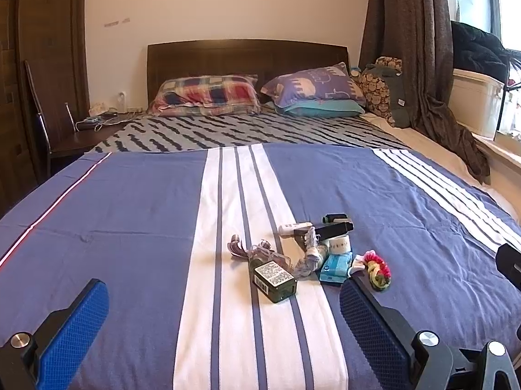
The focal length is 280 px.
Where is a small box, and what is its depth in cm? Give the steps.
Position in the image: (270, 277)
Edges: (260, 289), (282, 268)
Apparent span = sqrt((282 - 260)^2 + (289 - 268)^2) = 30 px
Actual span: about 4.3 cm
Distance = focal length * actual span / apparent span = 280 * 4.3 / 30 = 40.1 cm
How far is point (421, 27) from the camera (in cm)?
103.5
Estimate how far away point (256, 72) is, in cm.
182.9
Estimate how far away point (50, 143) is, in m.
1.426
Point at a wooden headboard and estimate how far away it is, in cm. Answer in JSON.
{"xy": [267, 59], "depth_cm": 179.7}
